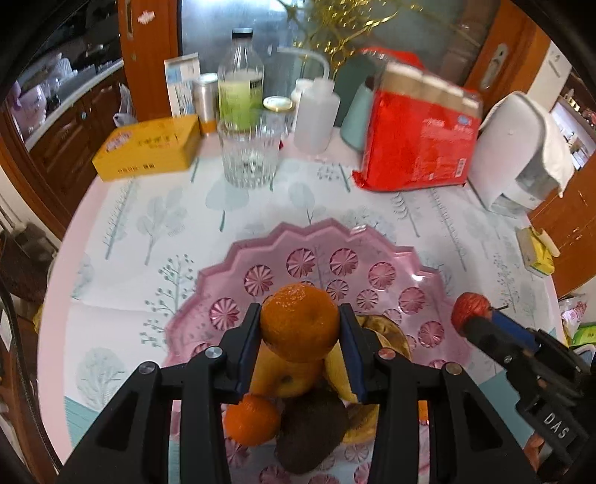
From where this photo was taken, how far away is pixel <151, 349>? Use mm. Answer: Around 191 mm
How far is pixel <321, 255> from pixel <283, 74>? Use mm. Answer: Around 358 mm
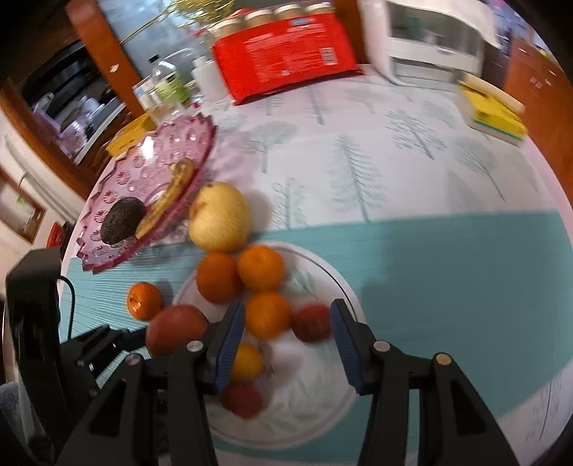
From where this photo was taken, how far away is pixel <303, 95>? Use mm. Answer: Around 355 mm
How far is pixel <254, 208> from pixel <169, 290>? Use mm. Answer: Around 139 mm
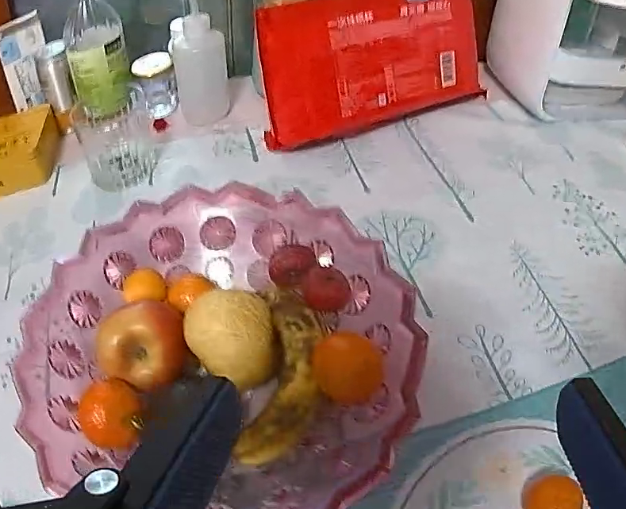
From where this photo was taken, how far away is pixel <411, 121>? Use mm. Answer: Around 572 mm
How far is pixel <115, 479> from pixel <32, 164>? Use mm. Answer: Around 514 mm
